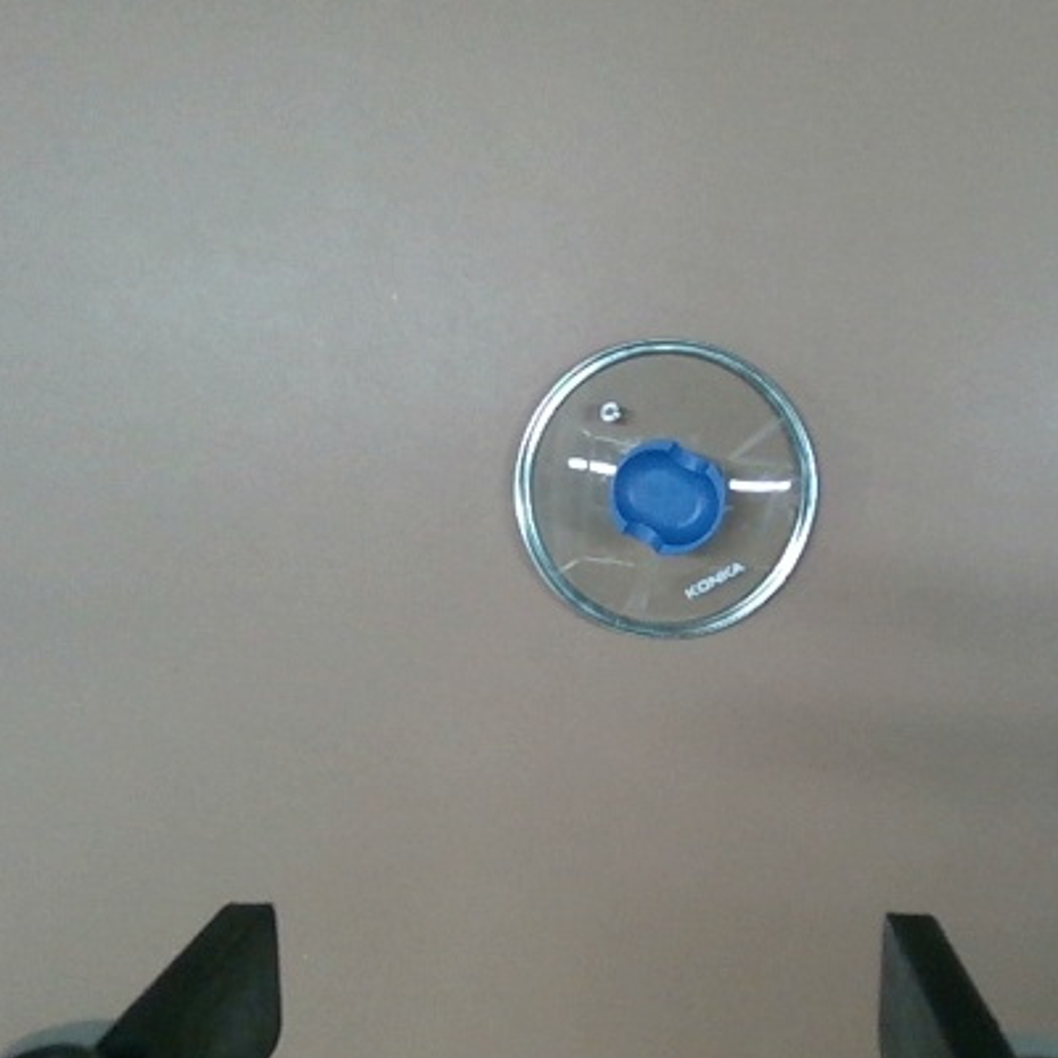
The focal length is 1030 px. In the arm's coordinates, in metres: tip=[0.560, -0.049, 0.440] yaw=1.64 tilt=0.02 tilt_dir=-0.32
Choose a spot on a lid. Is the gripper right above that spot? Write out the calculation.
Lid: at (665, 474)
Going straight down, the gripper lands at: (633, 614)
Gap right in the picture ~ 0.020 m
Gap up in the picture ~ 0.081 m
Picture right, in the arm's axes = (cos(yaw), sin(yaw)) = (cos(1.64), sin(1.64)) = (-0.069, 0.998)
Picture up, in the arm's axes = (-sin(yaw), cos(yaw)) = (-0.998, -0.069)
Move = gap right * picture right + gap up * picture up = 0.020 * (-0.069, 0.998) + 0.081 * (-0.998, -0.069) = (-0.082, 0.014) m
Goal = tip + move = (0.560, -0.049) + (-0.082, 0.014) = (0.478, -0.035) m
Distance to move = sqrt((-0.082)**2 + 0.014**2) = 0.083 m
Lined up (within 0.02 m)? 0.083 >= 0.02, so no
